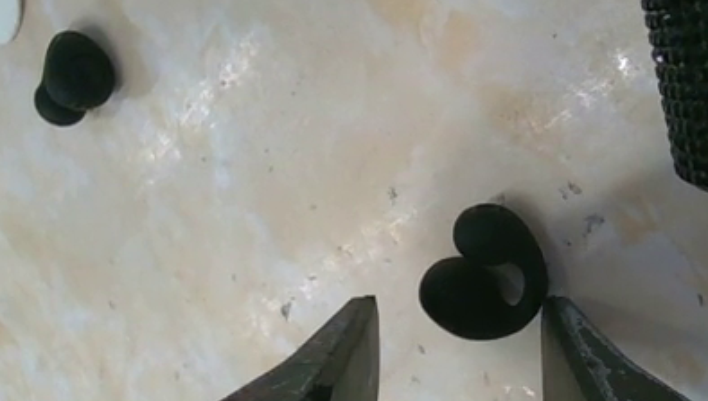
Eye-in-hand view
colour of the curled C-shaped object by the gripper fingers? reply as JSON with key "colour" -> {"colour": "black"}
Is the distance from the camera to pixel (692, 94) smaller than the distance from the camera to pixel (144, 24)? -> Yes.
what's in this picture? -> Two small rounded black objects that look like clip-on earbuds lie on a mottled pale surface, one of them near the gripper's fingers, with part of a bumpy black object at the right edge.
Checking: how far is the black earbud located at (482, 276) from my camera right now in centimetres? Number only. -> 14.6
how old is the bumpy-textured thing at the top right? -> Can't tell its age from a photo.
